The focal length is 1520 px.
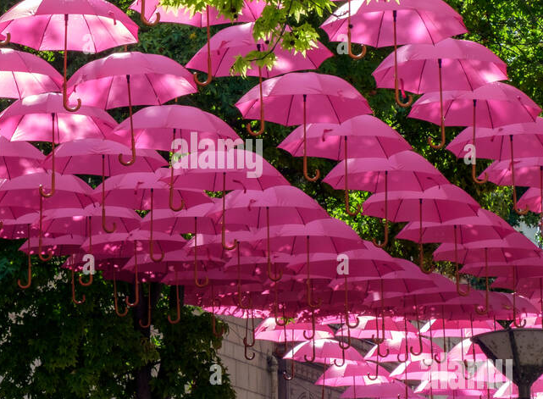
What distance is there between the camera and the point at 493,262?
1812cm

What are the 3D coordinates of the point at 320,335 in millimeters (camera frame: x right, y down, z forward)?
(796, 2213, 24786)

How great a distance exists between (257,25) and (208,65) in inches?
83.2

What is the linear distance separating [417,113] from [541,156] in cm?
143

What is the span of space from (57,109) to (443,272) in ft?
34.5

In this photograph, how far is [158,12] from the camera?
49.9 feet

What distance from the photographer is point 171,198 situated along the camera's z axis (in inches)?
591

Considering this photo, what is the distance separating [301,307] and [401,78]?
511cm

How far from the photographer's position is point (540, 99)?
2133cm

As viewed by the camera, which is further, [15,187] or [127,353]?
[127,353]

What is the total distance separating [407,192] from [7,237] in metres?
4.44

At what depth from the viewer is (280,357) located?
114ft

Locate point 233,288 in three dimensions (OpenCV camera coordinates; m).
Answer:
(-0.47, 1.08, 18.58)

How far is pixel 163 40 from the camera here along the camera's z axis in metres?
19.2

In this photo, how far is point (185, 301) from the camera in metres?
19.2

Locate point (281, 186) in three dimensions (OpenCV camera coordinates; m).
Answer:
(0.11, -0.13, 15.87)

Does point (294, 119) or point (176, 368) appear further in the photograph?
point (176, 368)

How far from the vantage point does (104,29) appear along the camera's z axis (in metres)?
14.8

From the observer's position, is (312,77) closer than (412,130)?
Yes

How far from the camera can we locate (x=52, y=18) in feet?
48.2

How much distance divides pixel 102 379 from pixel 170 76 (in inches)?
206
